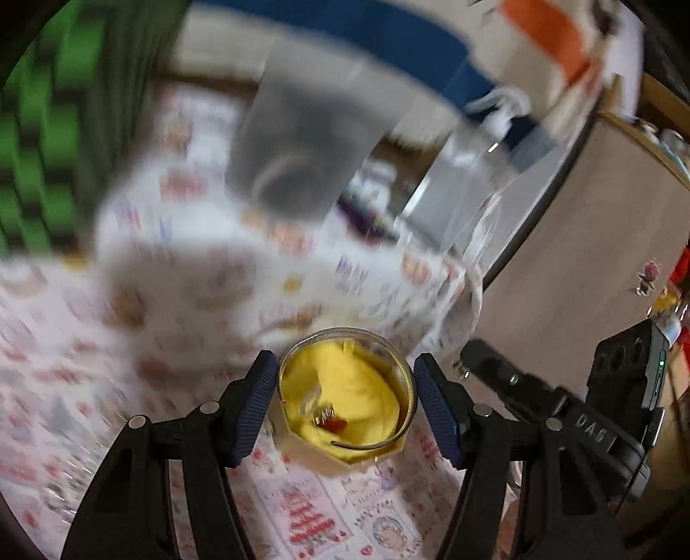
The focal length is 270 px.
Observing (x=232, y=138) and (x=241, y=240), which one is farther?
(x=232, y=138)

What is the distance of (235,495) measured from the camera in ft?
0.438

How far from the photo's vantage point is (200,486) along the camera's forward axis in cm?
4.3

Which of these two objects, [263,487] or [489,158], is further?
[489,158]

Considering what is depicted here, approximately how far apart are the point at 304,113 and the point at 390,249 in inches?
5.03

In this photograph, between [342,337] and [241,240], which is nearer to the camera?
[241,240]

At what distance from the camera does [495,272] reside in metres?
0.334

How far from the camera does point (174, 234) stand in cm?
10.5

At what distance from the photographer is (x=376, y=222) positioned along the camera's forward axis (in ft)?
0.700

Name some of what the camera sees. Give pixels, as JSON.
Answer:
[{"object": "thin silver open bangle", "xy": [341, 331]}]

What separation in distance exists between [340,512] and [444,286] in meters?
0.244

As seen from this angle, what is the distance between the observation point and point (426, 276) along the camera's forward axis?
9.42 inches

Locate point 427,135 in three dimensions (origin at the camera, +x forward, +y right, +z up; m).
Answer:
(0.214, 0.081, 0.146)

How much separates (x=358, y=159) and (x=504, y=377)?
6.29 inches

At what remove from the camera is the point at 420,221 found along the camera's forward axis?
0.278 m

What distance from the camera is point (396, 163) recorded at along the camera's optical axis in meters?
0.293

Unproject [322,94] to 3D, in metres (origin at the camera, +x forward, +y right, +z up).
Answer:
(0.105, -0.010, 0.095)

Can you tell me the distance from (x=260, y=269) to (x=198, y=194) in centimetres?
5.7
